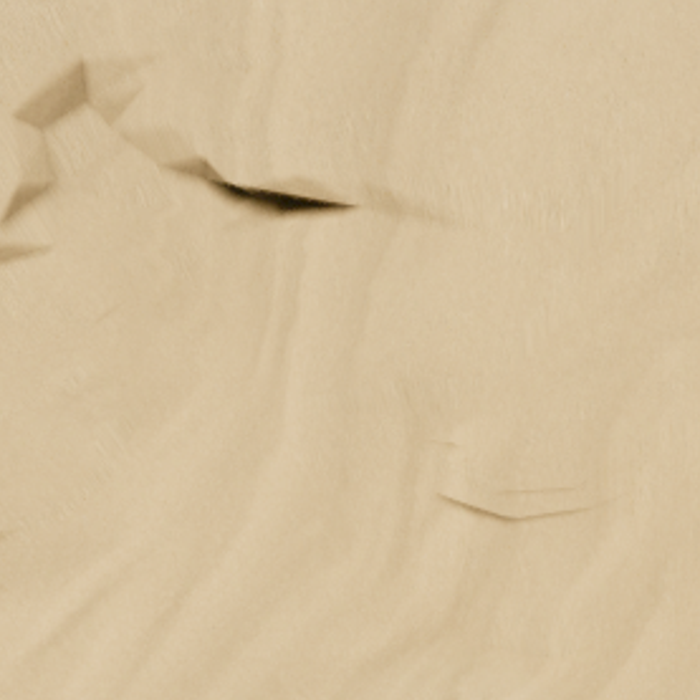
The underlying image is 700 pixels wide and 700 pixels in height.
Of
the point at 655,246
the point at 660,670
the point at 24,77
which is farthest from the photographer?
the point at 660,670

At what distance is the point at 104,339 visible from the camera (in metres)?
7.92

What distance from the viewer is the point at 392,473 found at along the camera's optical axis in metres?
7.39

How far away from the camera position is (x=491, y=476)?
6680 millimetres

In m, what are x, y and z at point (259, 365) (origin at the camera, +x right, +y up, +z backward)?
(-0.76, -0.12, -7.84)

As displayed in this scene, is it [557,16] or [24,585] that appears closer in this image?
[557,16]

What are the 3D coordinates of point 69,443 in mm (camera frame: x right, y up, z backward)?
(-2277, -764, -7551)

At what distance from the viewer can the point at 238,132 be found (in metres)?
6.51

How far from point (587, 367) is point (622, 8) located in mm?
2684

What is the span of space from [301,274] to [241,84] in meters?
1.65

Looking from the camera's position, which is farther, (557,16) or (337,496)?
(337,496)

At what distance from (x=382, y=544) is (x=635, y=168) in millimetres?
4161

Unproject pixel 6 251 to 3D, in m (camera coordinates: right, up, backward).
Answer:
(-2.69, 0.83, -7.24)

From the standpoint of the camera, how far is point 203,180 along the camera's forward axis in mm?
7349

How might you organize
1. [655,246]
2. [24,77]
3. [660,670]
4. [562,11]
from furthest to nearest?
[660,670]
[24,77]
[655,246]
[562,11]

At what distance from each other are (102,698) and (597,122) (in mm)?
6411

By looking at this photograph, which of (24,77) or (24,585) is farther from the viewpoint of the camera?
(24,585)

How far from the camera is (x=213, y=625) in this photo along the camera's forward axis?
782 centimetres

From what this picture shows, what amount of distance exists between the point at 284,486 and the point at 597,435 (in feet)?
10.0

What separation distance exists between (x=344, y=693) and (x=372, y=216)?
14.4 feet

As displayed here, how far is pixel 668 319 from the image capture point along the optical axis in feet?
20.0

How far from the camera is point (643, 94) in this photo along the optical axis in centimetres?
550

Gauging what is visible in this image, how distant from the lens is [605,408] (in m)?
6.23
